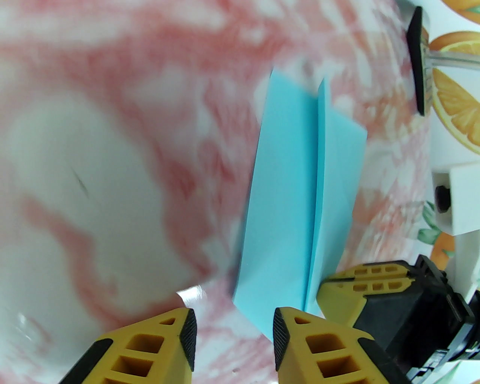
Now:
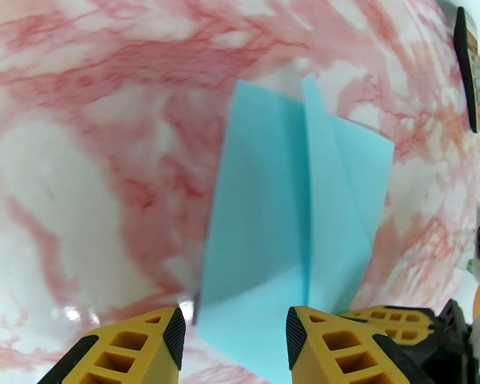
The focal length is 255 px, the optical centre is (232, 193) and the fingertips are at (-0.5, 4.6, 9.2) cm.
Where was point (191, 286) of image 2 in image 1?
[224, 264]
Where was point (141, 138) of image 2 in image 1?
[183, 122]
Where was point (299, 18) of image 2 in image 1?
[300, 19]
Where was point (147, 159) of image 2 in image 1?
[188, 144]
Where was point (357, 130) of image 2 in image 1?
[343, 121]
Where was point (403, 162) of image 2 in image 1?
[368, 144]
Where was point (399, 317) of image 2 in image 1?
[379, 270]
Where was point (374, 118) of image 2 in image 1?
[349, 108]
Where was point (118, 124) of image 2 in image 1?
[161, 107]
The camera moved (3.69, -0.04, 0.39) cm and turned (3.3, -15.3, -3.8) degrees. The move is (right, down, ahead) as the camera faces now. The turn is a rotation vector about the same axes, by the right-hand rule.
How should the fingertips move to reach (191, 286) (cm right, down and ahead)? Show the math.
Match in image 1: (224, 264)
Lens distortion: small
Without the rotation = (224, 264) rotated by (-3.3, 15.3, 3.8) degrees = (288, 284)
Disparity in x = 288 - 191 = 97 px
Pixels from centre = 288 - 232 = 56 px
Depth = (focal length × move right - pixels from centre × move ahead) / disparity = (255 × 3.69 - 56 × 0.39) / 97 = (940.95 - 21.84) / 97 = 919.11 / 97 = 9.5 cm
Right of the camera ≈ -1.6 cm
Down from the camera ≈ 3.7 cm
From the fingertips = (right, down, depth) - fingertips = (-1.6, 3.7, 9.5) - (-0.5, 4.6, 9.2) = (-1.1, -0.9, 0.3) cm
If I closed now, would that point be between the fingertips? maybe
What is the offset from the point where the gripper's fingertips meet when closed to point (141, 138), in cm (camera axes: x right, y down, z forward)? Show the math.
Match in image 1: (183, 122)
Lens distortion: small
Without the rotation = (183, 122) rotated by (-3.3, 15.3, 3.8) degrees = (256, 138)
Disparity in x = 256 - 141 = 115 px
Pixels from centre = 256 - 232 = 24 px
Depth = (focal length × move right - pixels from centre × move ahead) / disparity = (255 × 3.69 - 24 × 0.39) / 115 = (940.95 - 9.36) / 115 = 931.59 / 115 = 8.1 cm
Right of the camera ≈ -3.1 cm
Down from the camera ≈ -1.9 cm
From the fingertips = (right, down, depth) - fingertips = (-3.1, -1.9, 8.1) - (-0.5, 4.6, 9.2) = (-2.6, -6.5, -1.1) cm
If I closed now, would that point be between the fingertips? no
